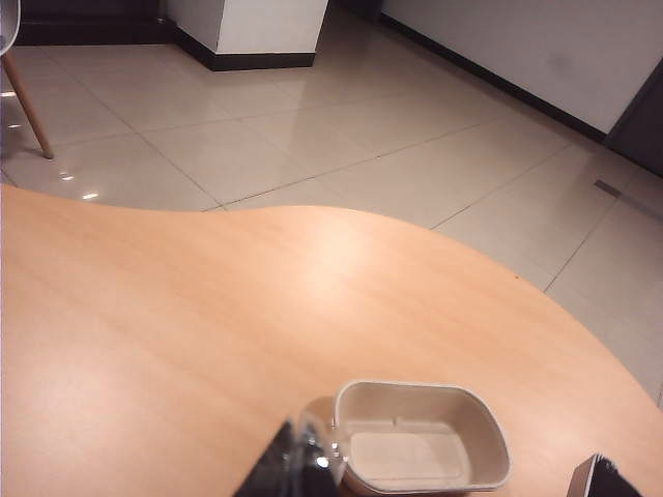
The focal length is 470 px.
Between pixel column 626, row 315 and the paper box located at column 414, row 385, the lens is nearest to the paper box located at column 414, row 385.
Between pixel column 506, row 229 and pixel column 333, row 84, the lens is nearest to pixel column 506, row 229.
Between pixel column 13, row 68 and pixel column 413, row 151, the lens is nearest to pixel column 13, row 68.
Between pixel column 280, row 217 and pixel column 144, row 164, the lens is nearest to pixel column 280, row 217.
In the real scene, pixel column 413, row 151 and pixel column 626, row 315 are separated by 5.1 feet, point to point.
The distance separating the paper box located at column 414, row 385 and pixel column 13, row 68 is roughly 6.5 feet.
